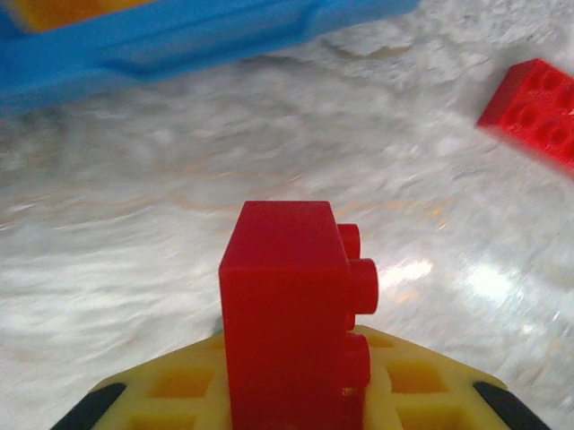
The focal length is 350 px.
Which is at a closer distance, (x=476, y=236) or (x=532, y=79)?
(x=532, y=79)

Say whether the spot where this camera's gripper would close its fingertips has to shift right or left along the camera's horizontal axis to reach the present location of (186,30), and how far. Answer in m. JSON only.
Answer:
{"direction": "left", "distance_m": 0.034}

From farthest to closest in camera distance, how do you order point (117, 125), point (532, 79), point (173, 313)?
point (173, 313)
point (117, 125)
point (532, 79)

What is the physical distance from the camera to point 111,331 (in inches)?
7.64

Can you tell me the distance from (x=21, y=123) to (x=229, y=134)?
0.332 feet

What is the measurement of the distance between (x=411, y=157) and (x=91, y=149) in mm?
157

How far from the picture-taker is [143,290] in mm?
188

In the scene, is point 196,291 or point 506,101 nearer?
point 506,101

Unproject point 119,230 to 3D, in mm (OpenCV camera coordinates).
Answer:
(-89, 8, 181)

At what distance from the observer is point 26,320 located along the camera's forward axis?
0.632 feet

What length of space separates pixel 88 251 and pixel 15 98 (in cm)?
8.5

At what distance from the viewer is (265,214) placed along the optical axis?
7.3 centimetres

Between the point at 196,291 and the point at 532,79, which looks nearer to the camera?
the point at 532,79

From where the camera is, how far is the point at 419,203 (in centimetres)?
17.7

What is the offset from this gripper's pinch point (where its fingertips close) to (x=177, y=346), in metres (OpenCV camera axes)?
(-0.065, 0.038, 0.103)

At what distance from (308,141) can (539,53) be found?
11.4 cm

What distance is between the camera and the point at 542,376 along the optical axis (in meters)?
0.199

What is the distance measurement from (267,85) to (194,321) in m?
0.129

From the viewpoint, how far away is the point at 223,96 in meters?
0.166

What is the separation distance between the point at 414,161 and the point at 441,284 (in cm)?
6.8

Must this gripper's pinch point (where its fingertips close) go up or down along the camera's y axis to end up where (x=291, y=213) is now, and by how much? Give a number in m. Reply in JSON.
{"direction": "up", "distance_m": 0.035}

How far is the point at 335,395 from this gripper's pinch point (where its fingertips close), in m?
0.034

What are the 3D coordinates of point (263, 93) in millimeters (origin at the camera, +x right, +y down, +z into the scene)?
(-13, -58, 166)

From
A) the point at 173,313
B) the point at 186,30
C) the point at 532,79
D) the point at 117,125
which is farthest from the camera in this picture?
the point at 173,313

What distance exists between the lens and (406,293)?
18.8 centimetres

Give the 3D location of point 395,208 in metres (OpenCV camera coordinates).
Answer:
(0.053, -0.004, 0.178)

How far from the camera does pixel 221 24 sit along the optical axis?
111 mm
